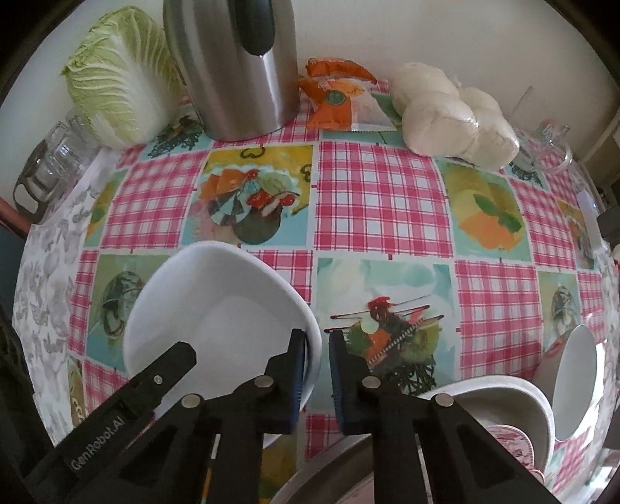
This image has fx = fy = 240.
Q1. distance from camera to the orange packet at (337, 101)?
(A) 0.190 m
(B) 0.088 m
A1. (A)

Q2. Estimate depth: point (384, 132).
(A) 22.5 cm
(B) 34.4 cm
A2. (A)

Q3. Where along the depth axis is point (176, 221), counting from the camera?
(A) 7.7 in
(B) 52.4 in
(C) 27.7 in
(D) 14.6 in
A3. (A)

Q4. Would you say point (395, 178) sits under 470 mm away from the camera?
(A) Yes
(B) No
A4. (A)

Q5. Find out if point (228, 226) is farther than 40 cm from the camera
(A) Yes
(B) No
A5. (B)

